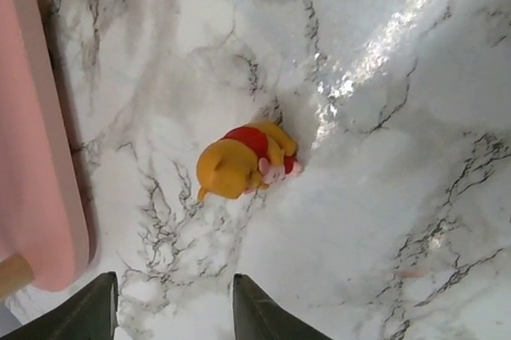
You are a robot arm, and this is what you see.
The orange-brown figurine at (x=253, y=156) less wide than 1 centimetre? no
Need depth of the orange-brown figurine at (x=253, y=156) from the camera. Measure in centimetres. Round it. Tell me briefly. The camera is 18 centimetres from the orange-brown figurine at (x=253, y=156).
